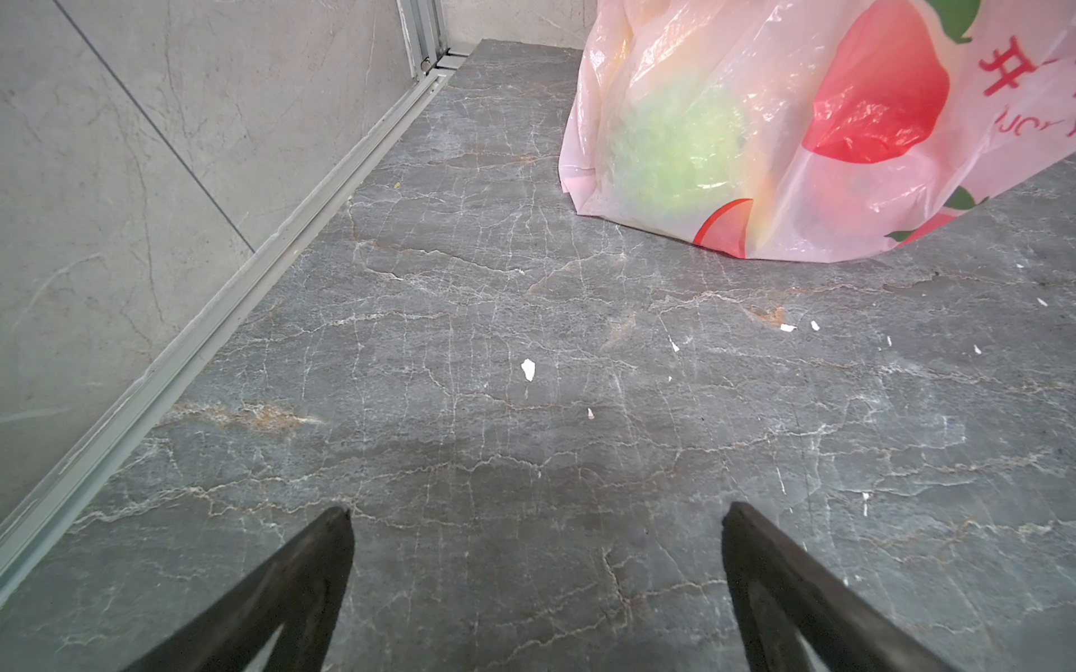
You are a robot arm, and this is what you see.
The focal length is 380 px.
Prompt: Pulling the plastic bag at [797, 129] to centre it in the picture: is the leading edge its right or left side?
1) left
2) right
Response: 1

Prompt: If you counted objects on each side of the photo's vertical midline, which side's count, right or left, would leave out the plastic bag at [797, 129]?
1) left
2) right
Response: 1

